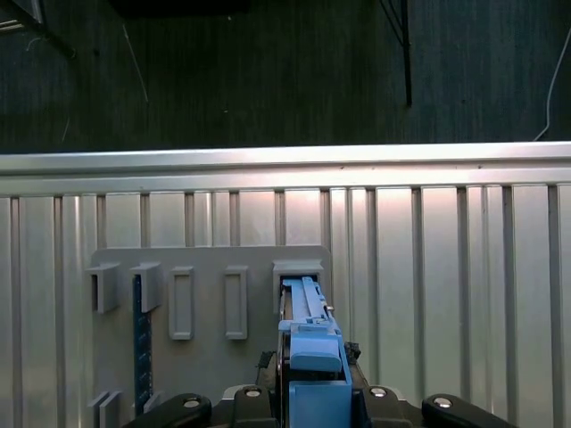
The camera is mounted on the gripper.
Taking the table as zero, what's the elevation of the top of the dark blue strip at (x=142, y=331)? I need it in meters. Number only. 0.029
